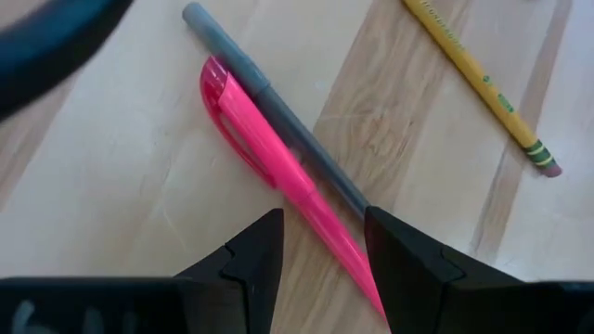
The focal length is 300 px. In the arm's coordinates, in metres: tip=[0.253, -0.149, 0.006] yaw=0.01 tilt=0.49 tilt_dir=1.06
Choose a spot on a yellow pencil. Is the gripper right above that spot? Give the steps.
Yellow pencil: pixel (483, 82)
Going straight down, the gripper lands at: (320, 220)
Error right in the image ≈ 0.081 m
Error up in the image ≈ 0.062 m
Image right, in the arm's axes = (cos(yaw), sin(yaw)) = (cos(0.01), sin(0.01)) = (1.000, 0.010)
Image up, in the arm's axes = (-sin(yaw), cos(yaw)) = (-0.010, 1.000)
Move = error right · image right + error up · image up = 0.081 · (1.000, 0.010) + 0.062 · (-0.010, 1.000) = (0.080, 0.063) m
Target = tip + move = (0.253, -0.149) + (0.080, 0.063) = (0.333, -0.086) m
Length of the move = √(0.080² + 0.063²) = 0.102 m
Lined up (within 0.02 m)? 0.102 ≥ 0.02, so no
